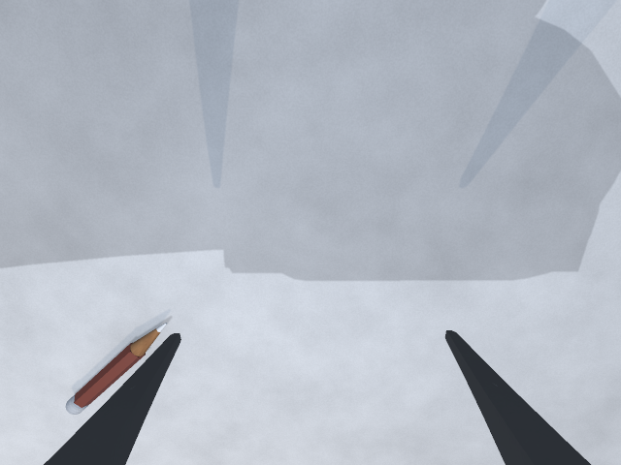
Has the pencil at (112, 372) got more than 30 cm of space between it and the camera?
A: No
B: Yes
A

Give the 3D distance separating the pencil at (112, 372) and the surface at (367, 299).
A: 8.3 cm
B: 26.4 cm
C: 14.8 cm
C

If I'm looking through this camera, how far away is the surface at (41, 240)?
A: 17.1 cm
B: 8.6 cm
A

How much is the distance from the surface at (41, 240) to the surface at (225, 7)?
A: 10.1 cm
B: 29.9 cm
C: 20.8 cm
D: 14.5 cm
D

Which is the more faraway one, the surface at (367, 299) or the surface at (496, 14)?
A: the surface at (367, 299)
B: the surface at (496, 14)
A

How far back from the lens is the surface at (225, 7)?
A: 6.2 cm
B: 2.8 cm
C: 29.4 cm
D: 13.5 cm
D

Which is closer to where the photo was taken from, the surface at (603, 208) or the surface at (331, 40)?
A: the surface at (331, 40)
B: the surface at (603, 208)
A

